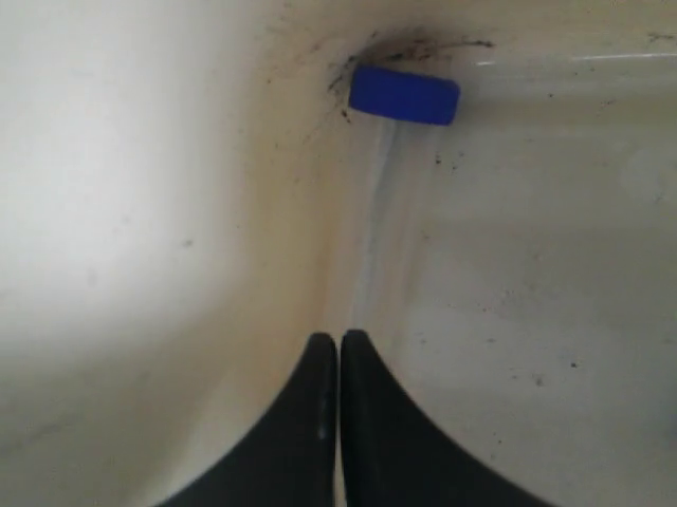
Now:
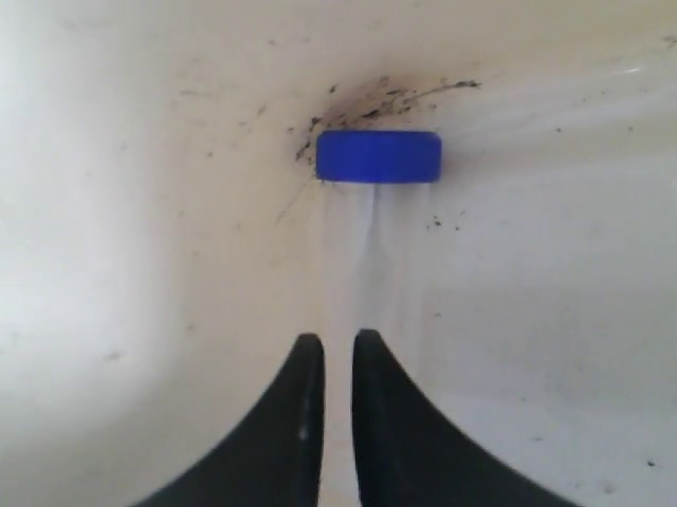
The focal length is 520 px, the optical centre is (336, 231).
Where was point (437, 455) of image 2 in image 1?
on the gripper
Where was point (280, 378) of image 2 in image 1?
on the gripper
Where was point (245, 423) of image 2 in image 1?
on the gripper
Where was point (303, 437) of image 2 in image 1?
on the gripper
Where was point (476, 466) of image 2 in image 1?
on the gripper
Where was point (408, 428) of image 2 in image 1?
on the gripper
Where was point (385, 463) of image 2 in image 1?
on the gripper
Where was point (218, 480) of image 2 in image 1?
on the gripper
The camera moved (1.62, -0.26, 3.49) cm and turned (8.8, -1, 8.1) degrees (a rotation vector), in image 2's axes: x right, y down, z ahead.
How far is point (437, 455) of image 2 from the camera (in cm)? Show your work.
Same point in image 1: it moves with the camera, so can't triangulate
Depth ≈ 7.1 cm
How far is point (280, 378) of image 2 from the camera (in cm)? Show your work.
Same point in image 1: it moves with the camera, so can't triangulate
Depth ≈ 9.5 cm
